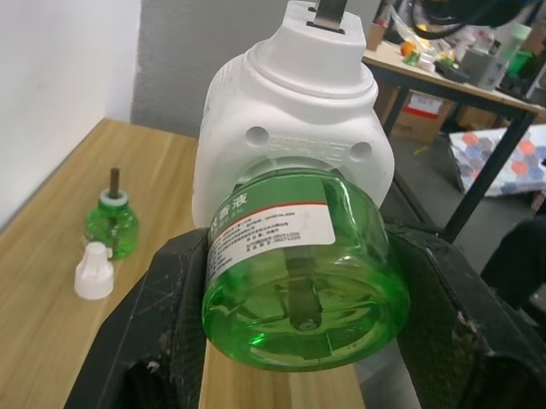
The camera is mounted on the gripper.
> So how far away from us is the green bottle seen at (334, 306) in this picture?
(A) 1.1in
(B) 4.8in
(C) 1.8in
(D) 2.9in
D
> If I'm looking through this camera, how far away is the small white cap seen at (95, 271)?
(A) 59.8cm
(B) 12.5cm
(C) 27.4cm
C
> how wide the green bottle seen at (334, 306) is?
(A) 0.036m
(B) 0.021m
A
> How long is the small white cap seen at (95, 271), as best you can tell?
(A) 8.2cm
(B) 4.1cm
B
